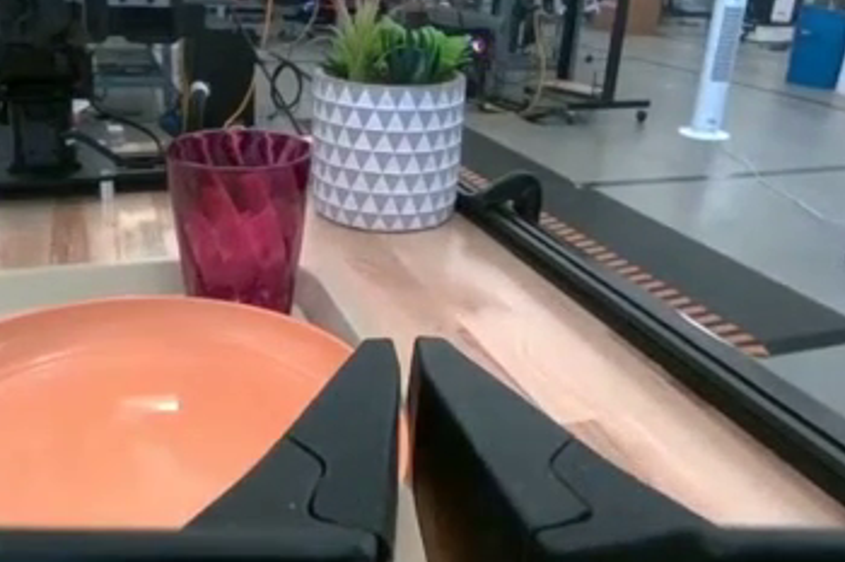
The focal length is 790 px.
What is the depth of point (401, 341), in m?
0.488
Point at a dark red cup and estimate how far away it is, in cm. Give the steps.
Pixel: (235, 213)
Endpoints: (175, 211), (302, 225)
Apparent span = √((302 - 175)² + (225 - 211)²) = 128 px
Physical span ≈ 7.4 cm
Depth = focal length · physical span / apparent span = 790 · 7.4 / 128 = 45.7 cm
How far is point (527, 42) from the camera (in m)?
5.104
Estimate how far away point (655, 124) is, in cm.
496.0
